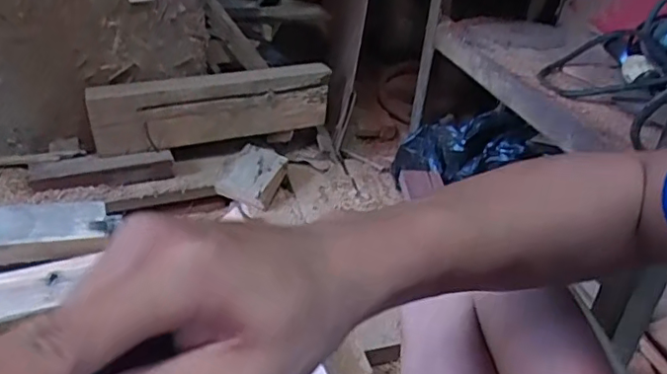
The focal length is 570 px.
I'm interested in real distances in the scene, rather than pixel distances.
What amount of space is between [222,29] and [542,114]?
56.3 cm

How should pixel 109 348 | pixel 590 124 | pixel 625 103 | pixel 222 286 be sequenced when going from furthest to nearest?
pixel 625 103, pixel 590 124, pixel 222 286, pixel 109 348

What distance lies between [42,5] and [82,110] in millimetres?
177

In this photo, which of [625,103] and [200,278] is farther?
[625,103]

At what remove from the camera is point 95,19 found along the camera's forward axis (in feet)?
2.880

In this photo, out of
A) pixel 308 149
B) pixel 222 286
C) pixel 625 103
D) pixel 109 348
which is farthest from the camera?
pixel 308 149

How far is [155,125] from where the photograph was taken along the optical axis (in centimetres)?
95.1

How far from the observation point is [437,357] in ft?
1.459

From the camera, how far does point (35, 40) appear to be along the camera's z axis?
33.75 inches

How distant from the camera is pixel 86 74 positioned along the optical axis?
91.4 cm

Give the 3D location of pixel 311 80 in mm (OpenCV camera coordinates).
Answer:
(-39, -191, 1021)

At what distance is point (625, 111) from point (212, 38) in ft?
2.182

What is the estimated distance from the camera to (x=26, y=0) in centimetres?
82.2

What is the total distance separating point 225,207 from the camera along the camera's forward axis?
1013 mm

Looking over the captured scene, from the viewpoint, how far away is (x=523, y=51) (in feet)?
2.869

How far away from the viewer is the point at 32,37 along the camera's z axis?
33.55 inches

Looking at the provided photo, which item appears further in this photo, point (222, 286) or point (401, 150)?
point (401, 150)

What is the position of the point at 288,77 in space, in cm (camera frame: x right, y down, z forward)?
(-8.0, -19.3, 100.5)

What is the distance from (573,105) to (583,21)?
15.10 inches

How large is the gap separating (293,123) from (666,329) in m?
0.685

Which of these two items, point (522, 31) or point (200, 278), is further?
point (522, 31)

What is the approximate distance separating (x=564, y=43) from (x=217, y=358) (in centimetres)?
94.1

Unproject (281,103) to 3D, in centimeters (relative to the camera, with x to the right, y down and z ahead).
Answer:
(-9.5, -15.2, 103.1)
